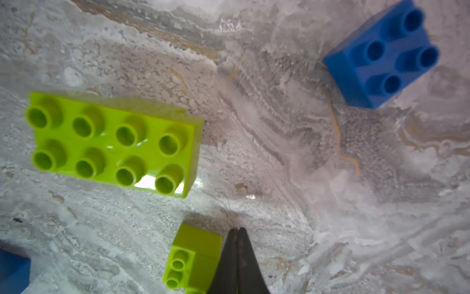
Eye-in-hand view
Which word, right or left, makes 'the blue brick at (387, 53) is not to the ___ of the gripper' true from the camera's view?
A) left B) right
A
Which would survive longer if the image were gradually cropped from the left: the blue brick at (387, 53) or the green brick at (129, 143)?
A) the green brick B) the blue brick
B
